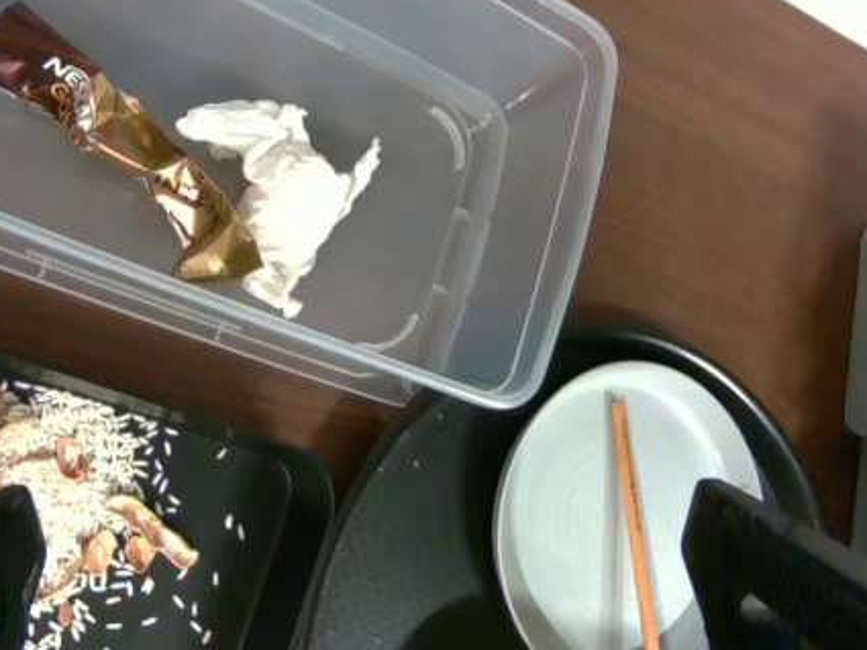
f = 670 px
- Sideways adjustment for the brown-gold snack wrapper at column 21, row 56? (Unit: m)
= 0.145 to the left
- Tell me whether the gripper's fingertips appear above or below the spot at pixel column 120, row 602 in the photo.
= above
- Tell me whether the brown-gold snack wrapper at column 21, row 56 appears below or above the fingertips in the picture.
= above
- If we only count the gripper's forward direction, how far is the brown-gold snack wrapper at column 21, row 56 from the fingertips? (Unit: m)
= 0.217
